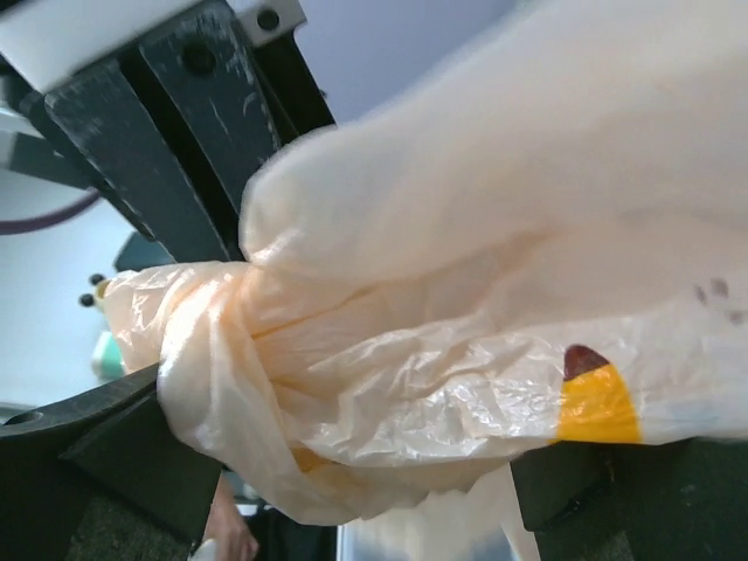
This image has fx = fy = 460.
Is the gap between the fingertips and the bag located at (399,373) smaller than 10cm?
[A] Yes [B] No
Answer: [A]
